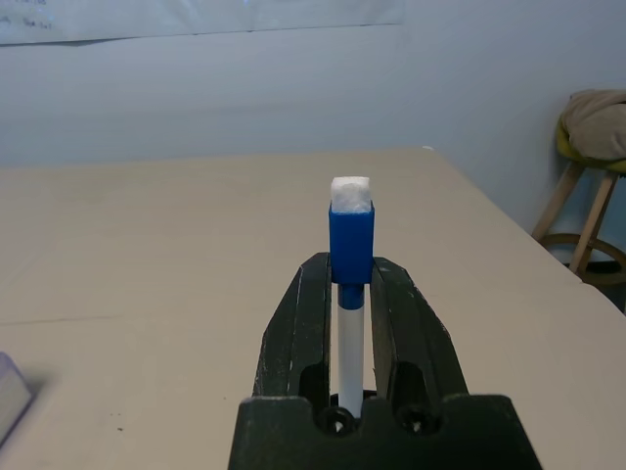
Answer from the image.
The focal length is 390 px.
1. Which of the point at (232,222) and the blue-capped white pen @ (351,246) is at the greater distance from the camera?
point at (232,222)
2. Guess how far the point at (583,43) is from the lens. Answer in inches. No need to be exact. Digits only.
48
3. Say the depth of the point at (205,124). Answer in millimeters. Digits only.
1299
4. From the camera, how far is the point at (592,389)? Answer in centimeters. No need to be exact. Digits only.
34
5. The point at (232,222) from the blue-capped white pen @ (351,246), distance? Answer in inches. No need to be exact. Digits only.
22
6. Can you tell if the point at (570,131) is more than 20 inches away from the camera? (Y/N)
Y.
